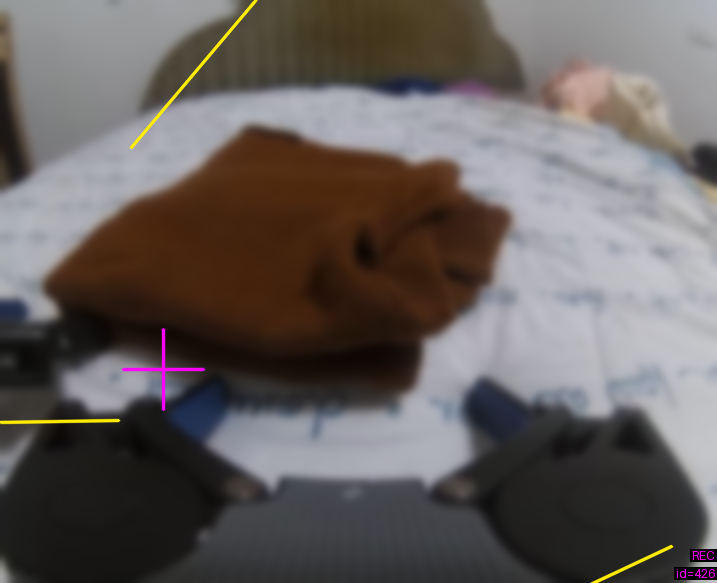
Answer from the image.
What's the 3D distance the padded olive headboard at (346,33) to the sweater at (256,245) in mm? 1472 mm
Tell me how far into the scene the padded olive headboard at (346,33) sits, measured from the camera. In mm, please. 1219 mm
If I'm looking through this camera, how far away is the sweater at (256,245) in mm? 163 mm
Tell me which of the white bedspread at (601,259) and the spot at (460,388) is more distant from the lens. the white bedspread at (601,259)
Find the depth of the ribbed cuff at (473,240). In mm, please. 191 mm
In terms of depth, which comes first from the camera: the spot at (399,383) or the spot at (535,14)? the spot at (399,383)
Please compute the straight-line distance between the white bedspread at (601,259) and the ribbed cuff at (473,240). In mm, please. 105 mm
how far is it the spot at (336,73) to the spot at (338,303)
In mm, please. 1486 mm
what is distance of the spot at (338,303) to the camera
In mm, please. 114 mm
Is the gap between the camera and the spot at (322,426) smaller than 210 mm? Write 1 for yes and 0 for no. 1
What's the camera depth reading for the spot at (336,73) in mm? 1302 mm
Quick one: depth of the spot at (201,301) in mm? 129 mm
